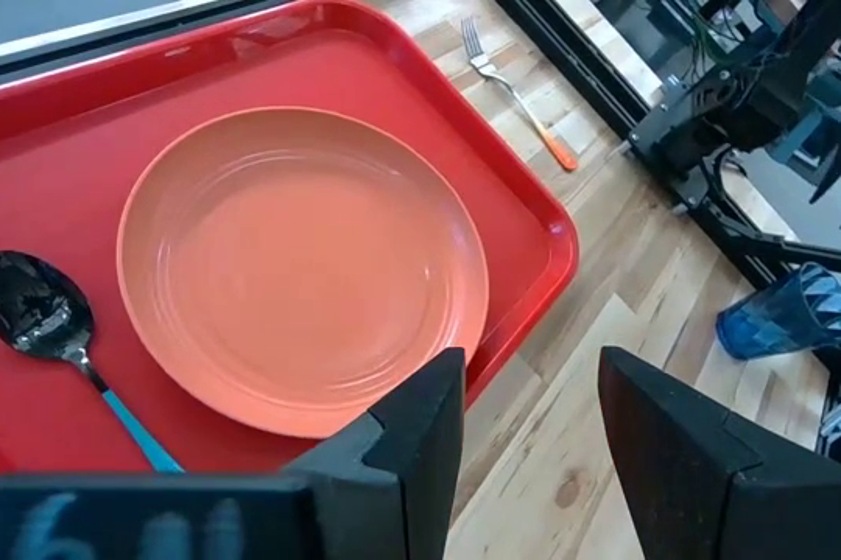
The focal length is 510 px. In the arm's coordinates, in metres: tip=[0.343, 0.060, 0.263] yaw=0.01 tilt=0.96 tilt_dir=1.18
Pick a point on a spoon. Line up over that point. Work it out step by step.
Spoon: pixel (41, 311)
Spot straight below the gripper: (304, 495)
Offset right in the picture ≈ -0.159 m
Offset up in the picture ≈ 0.083 m
Picture right, in the arm's axes = (cos(yaw), sin(yaw)) = (cos(0.01), sin(0.01)) = (1.000, 0.010)
Picture up, in the arm's axes = (-sin(yaw), cos(yaw)) = (-0.010, 1.000)
Move = offset right · picture right + offset up · picture up = -0.159 · (1.000, 0.010) + 0.083 · (-0.010, 1.000) = (-0.160, 0.081) m
Goal = tip + move = (0.343, 0.060) + (-0.160, 0.081) = (0.183, 0.141) m
Length of the move = √((-0.160)² + 0.081²) = 0.179 m
Already lined up (within 0.02 m)? 0.179 ≥ 0.02, so no
